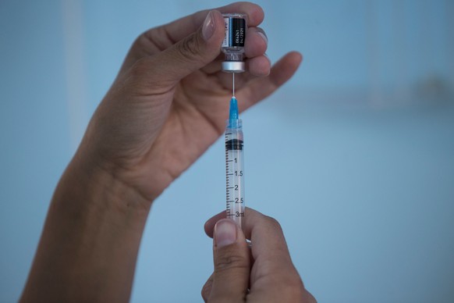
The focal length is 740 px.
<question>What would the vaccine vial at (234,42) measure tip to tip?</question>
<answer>approximately 3.7 centimeters</answer>
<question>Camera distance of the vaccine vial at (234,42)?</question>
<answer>approximately 46.4 centimeters</answer>
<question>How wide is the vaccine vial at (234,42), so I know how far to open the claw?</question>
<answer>approximately 1.3 centimeters</answer>
